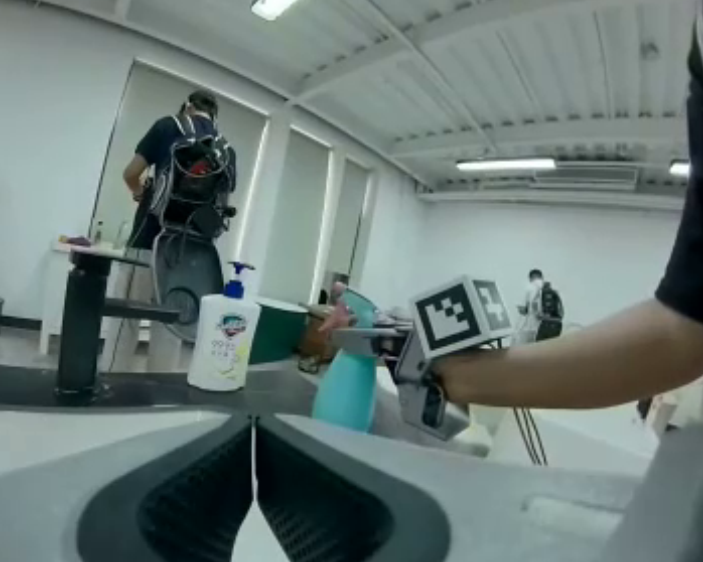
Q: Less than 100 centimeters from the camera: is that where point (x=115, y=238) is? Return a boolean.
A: false
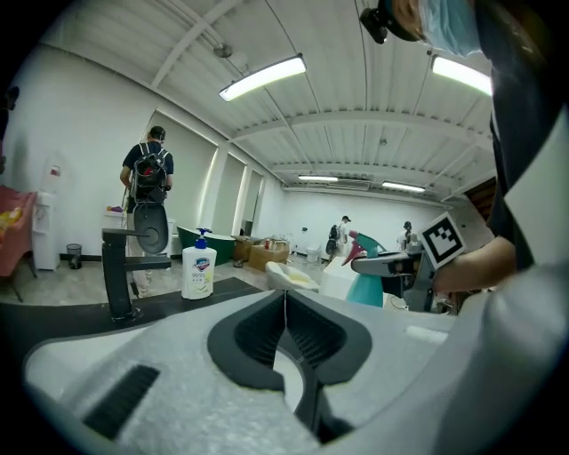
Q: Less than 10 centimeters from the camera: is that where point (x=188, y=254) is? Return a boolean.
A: false
